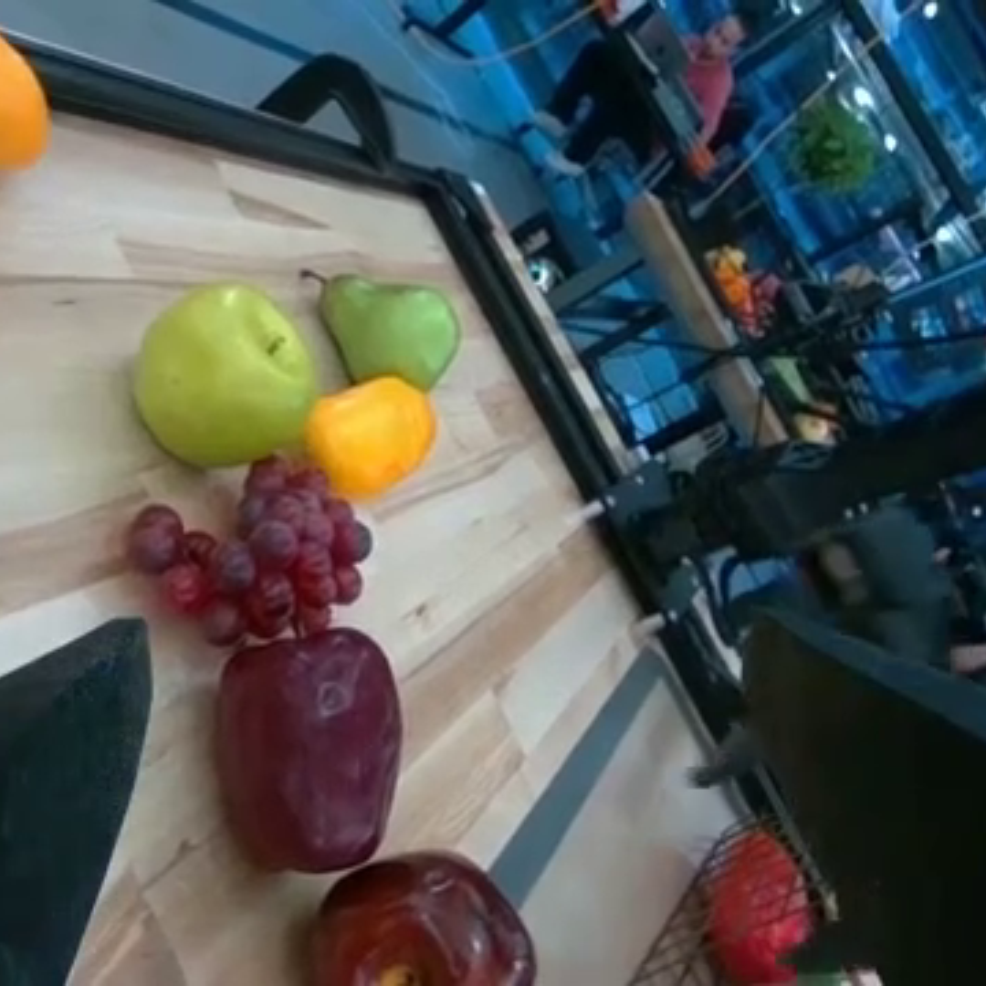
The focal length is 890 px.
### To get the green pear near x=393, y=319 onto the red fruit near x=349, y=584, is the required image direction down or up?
down

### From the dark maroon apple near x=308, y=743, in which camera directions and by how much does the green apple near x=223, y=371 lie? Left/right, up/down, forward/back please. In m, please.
left: 0.038 m, up: 0.134 m, forward: 0.059 m

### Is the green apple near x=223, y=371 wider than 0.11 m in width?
no

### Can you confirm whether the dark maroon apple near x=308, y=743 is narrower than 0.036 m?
no

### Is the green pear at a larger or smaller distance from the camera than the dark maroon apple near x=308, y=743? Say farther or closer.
farther

